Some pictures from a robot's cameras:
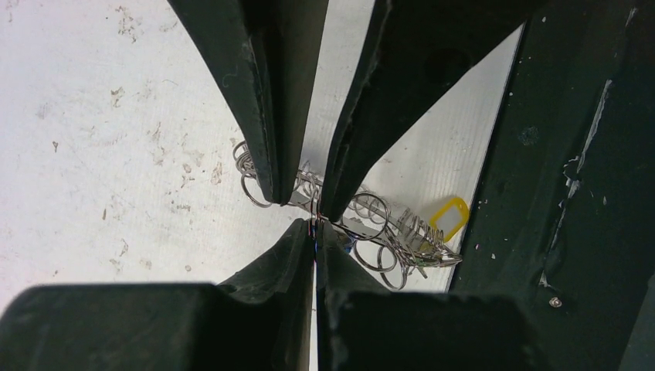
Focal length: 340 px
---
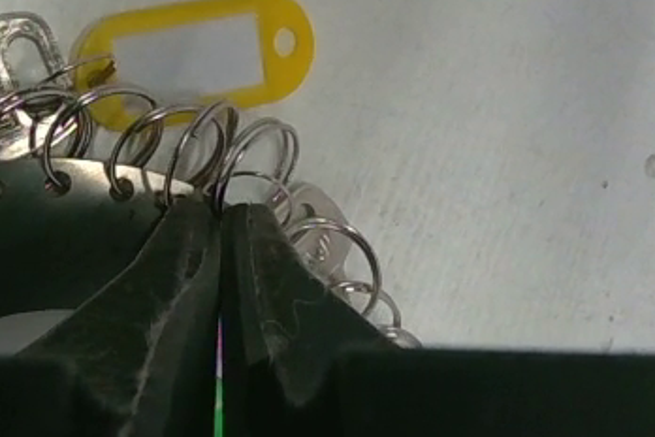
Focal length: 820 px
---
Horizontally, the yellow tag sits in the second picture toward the left.
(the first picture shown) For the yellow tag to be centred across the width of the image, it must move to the left.
